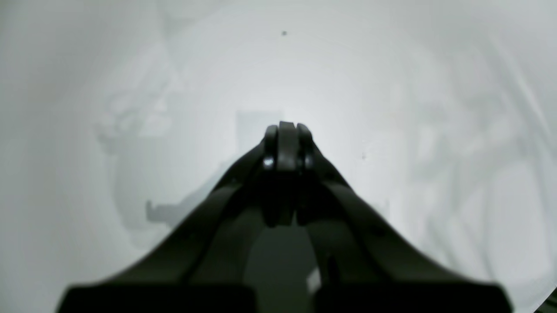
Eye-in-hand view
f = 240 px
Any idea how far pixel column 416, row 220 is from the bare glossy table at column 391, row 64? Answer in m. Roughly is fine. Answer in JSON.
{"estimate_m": 0.11}

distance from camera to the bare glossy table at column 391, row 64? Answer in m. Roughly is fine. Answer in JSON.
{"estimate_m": 0.18}

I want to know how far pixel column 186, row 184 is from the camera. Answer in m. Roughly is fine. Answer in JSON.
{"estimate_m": 0.19}

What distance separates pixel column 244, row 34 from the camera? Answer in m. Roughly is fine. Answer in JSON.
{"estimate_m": 0.19}

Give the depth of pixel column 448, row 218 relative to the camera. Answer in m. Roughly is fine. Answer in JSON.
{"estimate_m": 0.16}

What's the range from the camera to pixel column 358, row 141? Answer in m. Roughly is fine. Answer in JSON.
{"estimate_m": 0.17}

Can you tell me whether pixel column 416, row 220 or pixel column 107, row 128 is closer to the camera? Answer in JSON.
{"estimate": "pixel column 416, row 220"}

